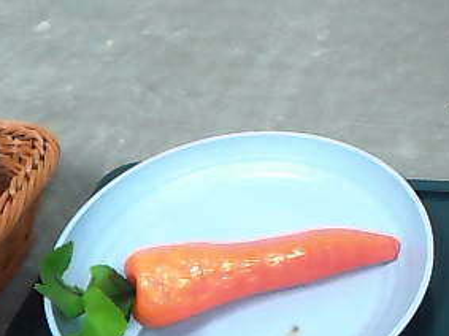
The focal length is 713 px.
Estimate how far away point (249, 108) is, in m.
0.514
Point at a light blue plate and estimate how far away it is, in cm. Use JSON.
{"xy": [237, 187], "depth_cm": 42.4}
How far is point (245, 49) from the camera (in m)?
0.576
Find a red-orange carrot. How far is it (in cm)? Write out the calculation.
Location: (259, 270)
Edge pixels: (136, 291), (397, 238)
Span in the image = √((397 - 136)² + (291 - 238)²) = 266 px
True span ≈ 13.4 cm
Depth = focal length · true span / span in the image = 713 · 13.4 / 266 = 35.9 cm
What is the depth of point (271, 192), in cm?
41.8
